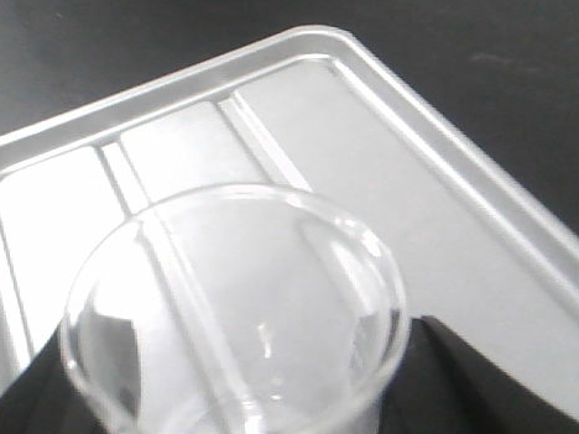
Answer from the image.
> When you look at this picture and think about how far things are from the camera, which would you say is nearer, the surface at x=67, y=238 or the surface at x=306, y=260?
The surface at x=306, y=260
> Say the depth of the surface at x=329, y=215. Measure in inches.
Approx. 6.4 inches
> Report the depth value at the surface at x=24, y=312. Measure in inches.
Approx. 6.6 inches
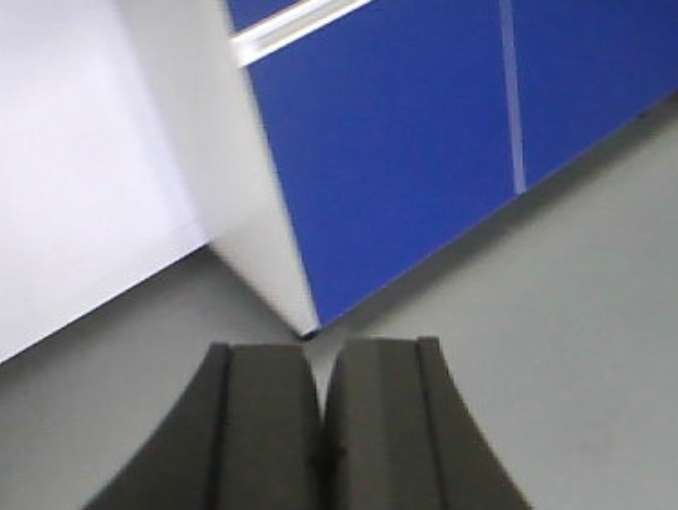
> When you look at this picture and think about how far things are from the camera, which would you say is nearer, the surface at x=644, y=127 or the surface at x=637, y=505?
The surface at x=637, y=505
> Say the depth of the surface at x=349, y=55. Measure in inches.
Approx. 40.3 inches
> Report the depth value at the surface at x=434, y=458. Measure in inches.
Approx. 3.6 inches
